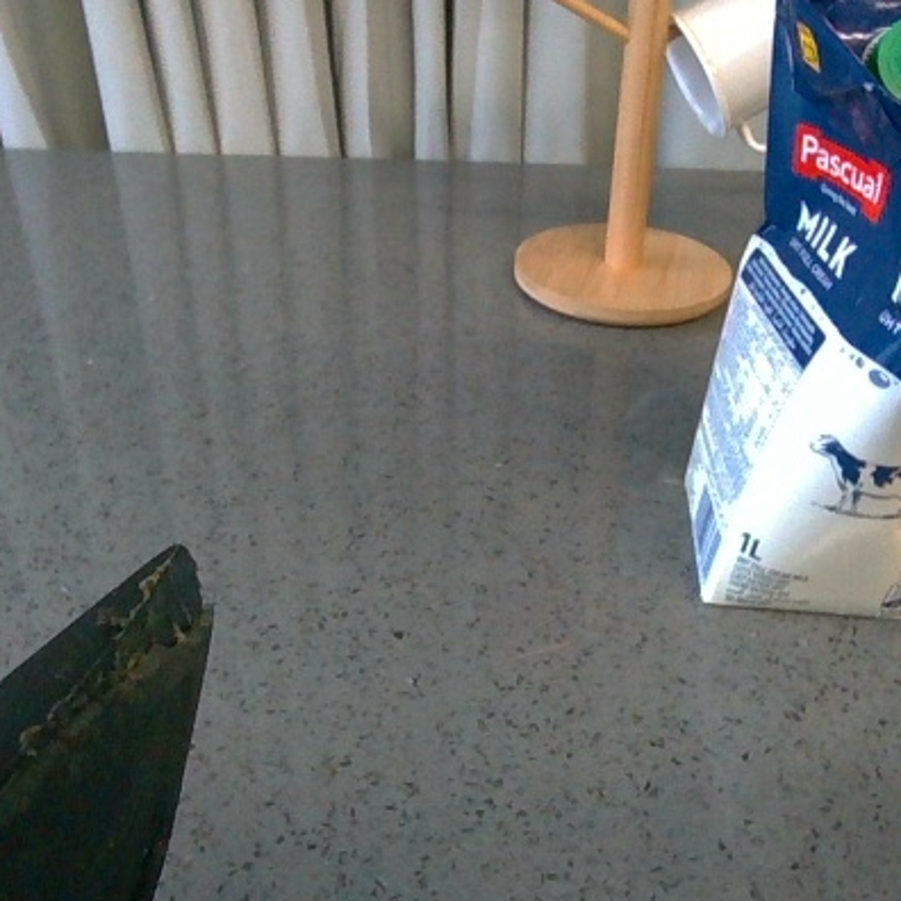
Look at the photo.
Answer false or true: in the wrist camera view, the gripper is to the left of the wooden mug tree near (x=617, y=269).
true

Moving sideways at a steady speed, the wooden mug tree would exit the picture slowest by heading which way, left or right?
left

